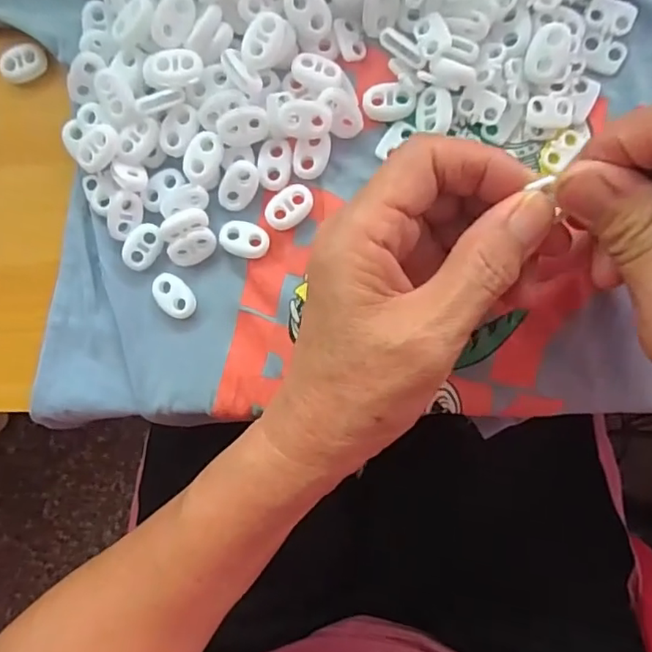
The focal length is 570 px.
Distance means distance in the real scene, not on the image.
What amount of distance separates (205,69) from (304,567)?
0.321 metres

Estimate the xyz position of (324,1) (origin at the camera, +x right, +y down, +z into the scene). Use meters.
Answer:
(-0.002, -0.137, 0.251)

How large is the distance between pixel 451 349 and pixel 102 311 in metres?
0.163

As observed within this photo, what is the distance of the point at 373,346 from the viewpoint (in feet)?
0.630

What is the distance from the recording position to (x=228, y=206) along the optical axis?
0.847 ft

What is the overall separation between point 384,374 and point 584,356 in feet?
0.370

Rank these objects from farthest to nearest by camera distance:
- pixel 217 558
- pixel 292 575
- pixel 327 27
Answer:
pixel 292 575 → pixel 327 27 → pixel 217 558

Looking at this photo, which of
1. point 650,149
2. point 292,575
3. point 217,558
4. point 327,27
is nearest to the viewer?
point 650,149

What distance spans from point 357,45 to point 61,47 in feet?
0.434

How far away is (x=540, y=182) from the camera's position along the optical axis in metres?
0.201

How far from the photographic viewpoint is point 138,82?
9.84 inches

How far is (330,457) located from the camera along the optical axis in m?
0.208

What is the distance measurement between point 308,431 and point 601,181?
125mm

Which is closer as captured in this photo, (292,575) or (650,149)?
(650,149)

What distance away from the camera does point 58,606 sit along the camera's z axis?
0.793 feet

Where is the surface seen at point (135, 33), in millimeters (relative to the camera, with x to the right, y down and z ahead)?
(-84, -126, 247)

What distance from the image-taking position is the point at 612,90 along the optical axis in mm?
257

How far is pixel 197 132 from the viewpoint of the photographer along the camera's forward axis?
0.252 metres

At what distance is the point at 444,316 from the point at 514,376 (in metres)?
0.082

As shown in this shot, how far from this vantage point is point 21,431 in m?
0.820

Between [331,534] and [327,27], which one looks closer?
[327,27]

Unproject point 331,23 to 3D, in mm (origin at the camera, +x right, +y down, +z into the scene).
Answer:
(0, -128, 251)

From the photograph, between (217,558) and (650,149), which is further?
(217,558)
